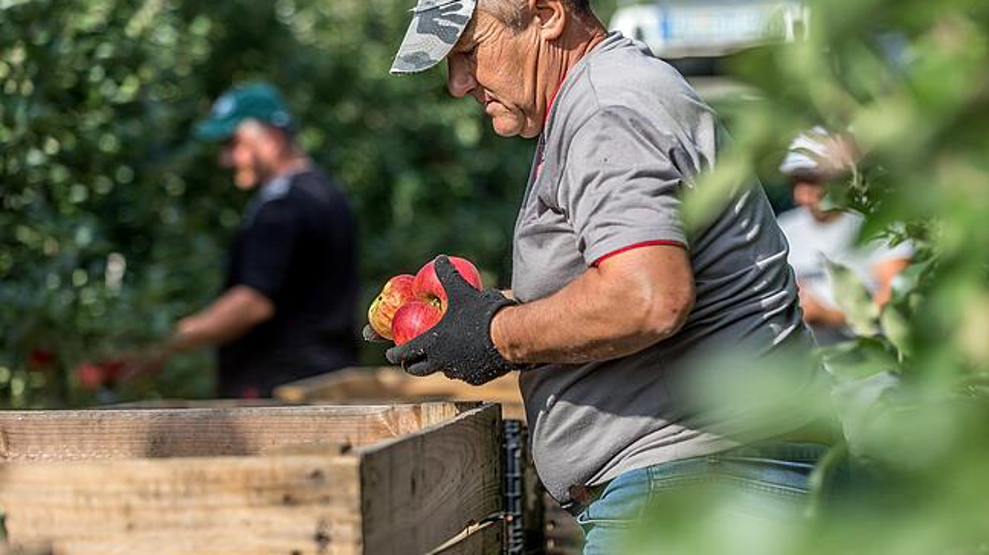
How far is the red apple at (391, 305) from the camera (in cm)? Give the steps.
Edge pixels: (410, 274), (378, 336)
Real size ≈ 11.7 cm
Size in the image = √((410 - 378)² + (336 - 274)²) = 70 px
Focal length ≈ 3070 px
Depth = focal length × real size / size in the image = 3070 × 11.7 / 70 = 513.1 cm
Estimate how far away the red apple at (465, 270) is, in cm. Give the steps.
Edge pixels: (417, 296), (475, 264)
Real size ≈ 10.6 cm
Size in the image = √((475 - 417)² + (296 - 264)²) = 66 px
Depth = focal length × real size / size in the image = 3070 × 10.6 / 66 = 493.1 cm
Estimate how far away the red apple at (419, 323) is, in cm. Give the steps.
Edge pixels: (391, 338), (443, 309)
Real size ≈ 9.4 cm
Size in the image = √((443 - 391)² + (338 - 309)²) = 60 px
Depth = focal length × real size / size in the image = 3070 × 9.4 / 60 = 481.0 cm
